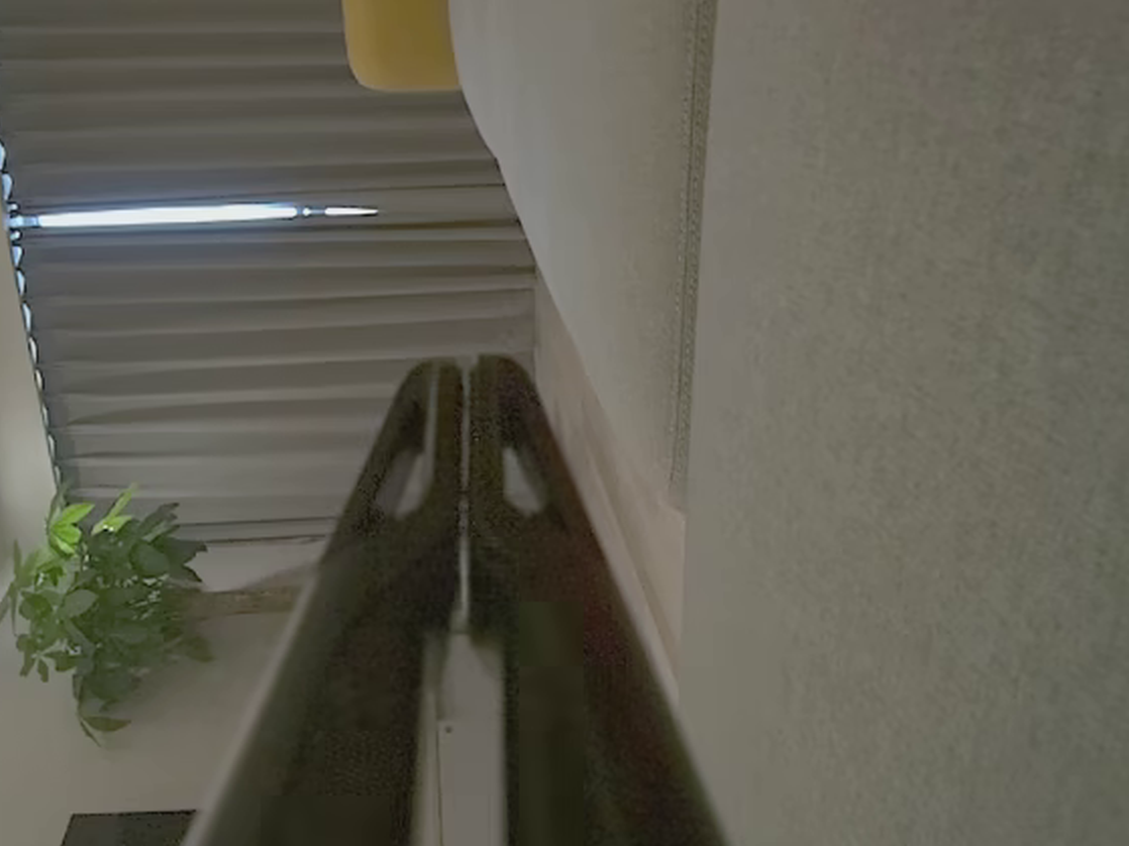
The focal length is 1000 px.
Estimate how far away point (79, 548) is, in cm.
349.3
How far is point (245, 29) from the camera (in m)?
3.59
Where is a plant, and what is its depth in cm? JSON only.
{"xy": [99, 596], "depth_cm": 333.4}
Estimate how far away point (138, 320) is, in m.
3.97
